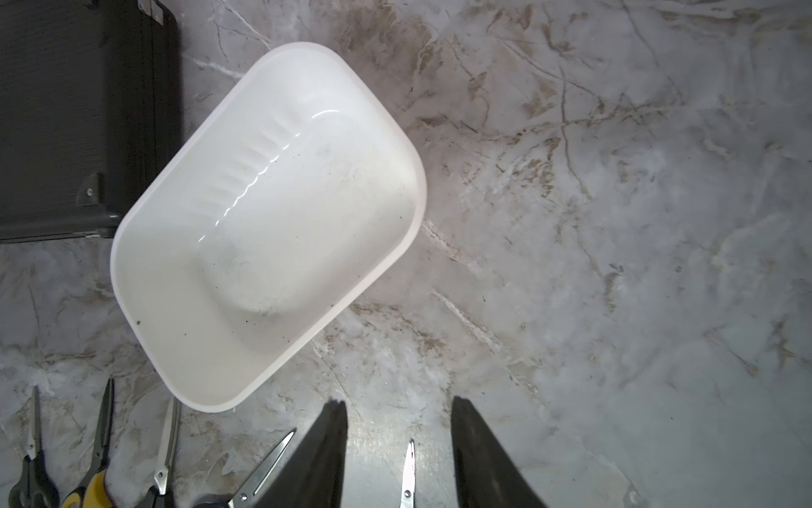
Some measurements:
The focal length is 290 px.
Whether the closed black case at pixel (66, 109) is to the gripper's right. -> No.
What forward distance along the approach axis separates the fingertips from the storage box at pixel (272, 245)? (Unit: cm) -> 18.1 cm.
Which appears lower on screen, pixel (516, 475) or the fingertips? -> Pixel (516, 475).
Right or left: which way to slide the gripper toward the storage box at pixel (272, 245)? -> Left.
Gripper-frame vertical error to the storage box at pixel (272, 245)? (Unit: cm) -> Down 2.8 cm.
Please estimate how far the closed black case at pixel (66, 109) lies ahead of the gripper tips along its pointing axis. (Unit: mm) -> 204 mm.
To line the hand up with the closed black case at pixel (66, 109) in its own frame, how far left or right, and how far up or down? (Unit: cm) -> Left 28.8 cm and up 8.1 cm.
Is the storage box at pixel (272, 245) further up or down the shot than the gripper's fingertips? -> Up.
